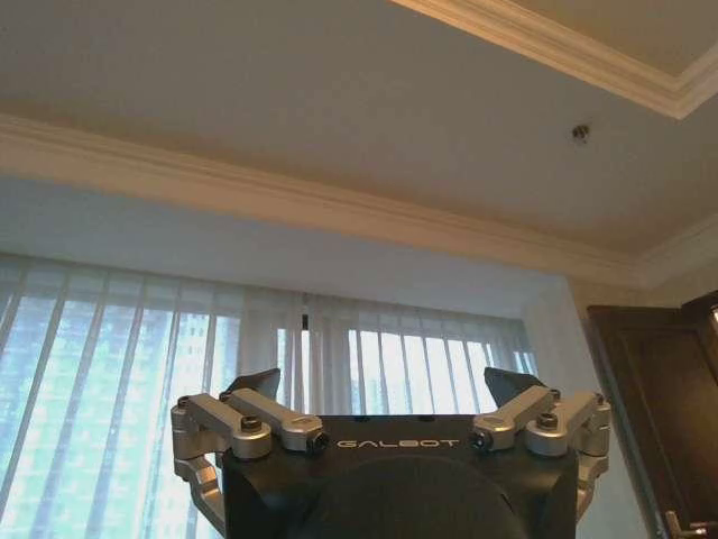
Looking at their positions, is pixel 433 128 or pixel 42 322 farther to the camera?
pixel 42 322

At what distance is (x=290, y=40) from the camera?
140.2 cm

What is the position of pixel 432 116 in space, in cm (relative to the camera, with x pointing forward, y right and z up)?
(170.5, 28.8, 60.8)

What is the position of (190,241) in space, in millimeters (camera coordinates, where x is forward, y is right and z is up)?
(2013, -765, 144)

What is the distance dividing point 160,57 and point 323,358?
1.793m

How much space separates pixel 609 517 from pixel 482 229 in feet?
4.951

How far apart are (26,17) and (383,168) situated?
1306 millimetres

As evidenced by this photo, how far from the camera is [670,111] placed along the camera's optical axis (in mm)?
1745

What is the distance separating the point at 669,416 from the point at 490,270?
1071 millimetres

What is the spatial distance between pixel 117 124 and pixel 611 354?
7.977 feet

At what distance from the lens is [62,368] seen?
209.0 centimetres

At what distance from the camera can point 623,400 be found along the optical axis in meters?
2.058

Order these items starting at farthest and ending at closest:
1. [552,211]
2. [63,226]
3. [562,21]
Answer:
[552,211]
[63,226]
[562,21]

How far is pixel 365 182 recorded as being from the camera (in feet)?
6.689

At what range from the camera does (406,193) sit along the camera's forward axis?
2.129 m

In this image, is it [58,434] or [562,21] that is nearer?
[562,21]

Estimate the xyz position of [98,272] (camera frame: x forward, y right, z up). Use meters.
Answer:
(2.356, -1.390, 0.006)

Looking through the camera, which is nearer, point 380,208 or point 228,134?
point 228,134

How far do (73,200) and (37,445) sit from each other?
3.609 ft

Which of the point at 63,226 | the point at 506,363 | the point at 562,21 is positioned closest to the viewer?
the point at 562,21

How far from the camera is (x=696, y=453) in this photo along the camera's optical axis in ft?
6.493

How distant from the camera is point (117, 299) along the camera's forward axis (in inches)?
91.90

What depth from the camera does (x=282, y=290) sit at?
275.3cm
